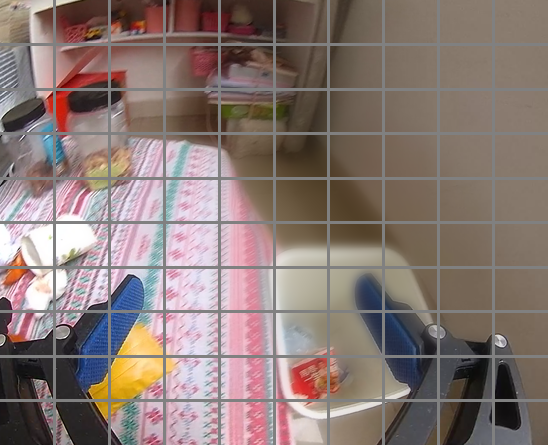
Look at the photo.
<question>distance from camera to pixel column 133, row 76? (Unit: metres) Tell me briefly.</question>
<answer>About 0.958 m from the camera.</answer>
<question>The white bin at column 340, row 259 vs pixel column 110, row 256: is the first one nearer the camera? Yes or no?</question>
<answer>no</answer>
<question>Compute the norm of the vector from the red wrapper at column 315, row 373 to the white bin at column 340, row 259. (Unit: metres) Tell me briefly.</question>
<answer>Straight line: 0.217 m.</answer>
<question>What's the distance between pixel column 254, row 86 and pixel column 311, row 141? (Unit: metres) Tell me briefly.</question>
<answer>Close to 0.343 m.</answer>
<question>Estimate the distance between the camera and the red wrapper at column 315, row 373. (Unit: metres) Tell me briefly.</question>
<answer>Somewhere near 0.408 m.</answer>
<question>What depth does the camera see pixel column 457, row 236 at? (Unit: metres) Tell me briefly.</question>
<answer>Approximately 0.487 m.</answer>
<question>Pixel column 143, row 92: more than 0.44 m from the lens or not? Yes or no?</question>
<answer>yes</answer>
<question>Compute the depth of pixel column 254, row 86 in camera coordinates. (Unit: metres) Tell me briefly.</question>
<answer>Approximately 0.822 m.</answer>
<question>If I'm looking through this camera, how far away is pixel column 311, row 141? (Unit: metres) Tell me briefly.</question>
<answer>1.042 m, roughly.</answer>
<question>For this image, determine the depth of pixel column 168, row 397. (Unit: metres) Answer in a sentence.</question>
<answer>It's 0.196 m away.</answer>
